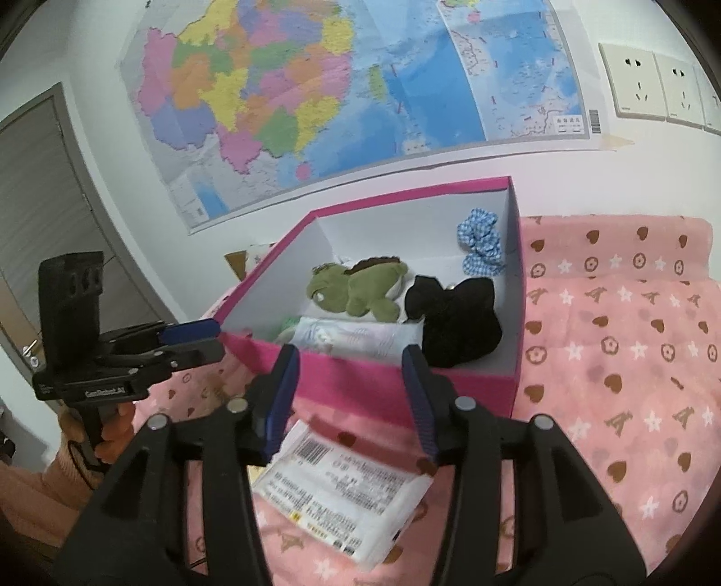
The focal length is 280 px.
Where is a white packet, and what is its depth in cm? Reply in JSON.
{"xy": [356, 503], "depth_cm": 13.8}
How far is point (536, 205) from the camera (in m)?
0.273
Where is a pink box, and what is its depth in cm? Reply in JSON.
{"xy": [411, 224], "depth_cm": 35.3}
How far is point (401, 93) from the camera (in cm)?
26.7
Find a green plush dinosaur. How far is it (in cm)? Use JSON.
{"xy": [366, 287], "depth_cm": 31.1}
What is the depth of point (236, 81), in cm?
34.0
